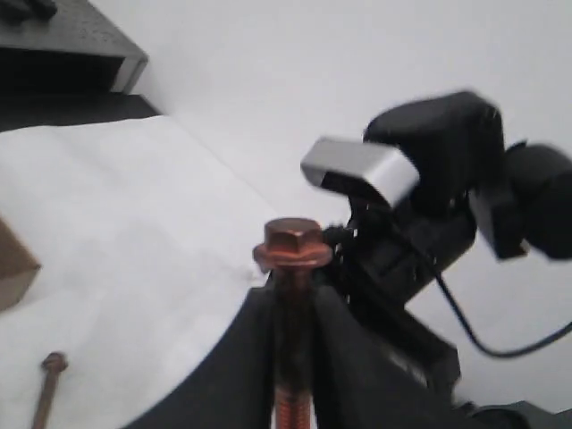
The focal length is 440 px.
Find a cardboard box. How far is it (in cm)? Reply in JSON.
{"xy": [19, 264], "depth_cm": 36.2}
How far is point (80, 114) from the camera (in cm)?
65.6
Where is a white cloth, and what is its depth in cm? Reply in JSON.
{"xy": [141, 230], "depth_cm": 54.5}
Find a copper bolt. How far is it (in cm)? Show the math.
Position in the image: (292, 249)
Edge pixels: (275, 387), (296, 219)
Size in pixels = sqrt((296 - 275)**2 + (387 - 219)**2) = 169 px
Real size ~ 4.1 cm
Distance from the camera = focal length * real size / size in pixels = 440 * 4.1 / 169 = 10.7 cm
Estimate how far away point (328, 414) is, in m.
0.08
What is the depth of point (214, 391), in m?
0.07
